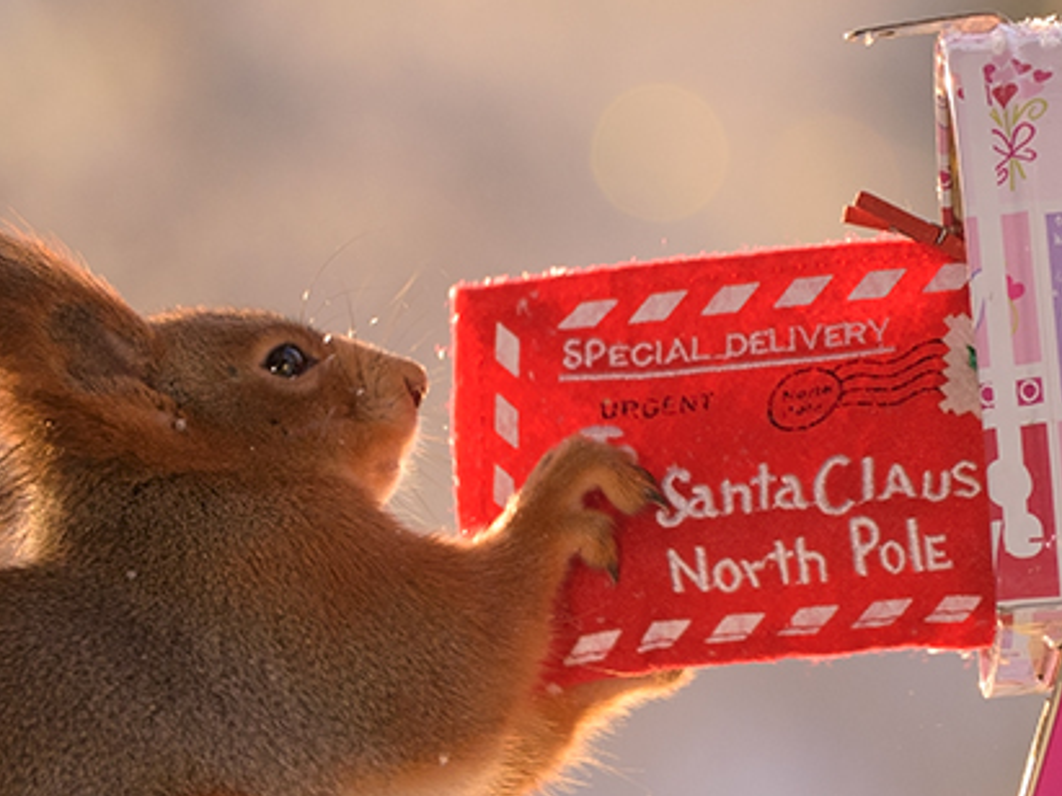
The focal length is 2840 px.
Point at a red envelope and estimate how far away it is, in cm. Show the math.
Pixel: (748, 448)
Edges: (458, 370), (985, 515)
Size in the image = √((985 - 458)² + (515 - 370)²) = 547 px
True size ≈ 8.3 cm
Depth = focal length × true size / size in the image = 2840 × 8.3 / 547 = 43.1 cm
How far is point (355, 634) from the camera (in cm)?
43.5
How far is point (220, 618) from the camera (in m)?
0.433
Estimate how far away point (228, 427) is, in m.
0.463
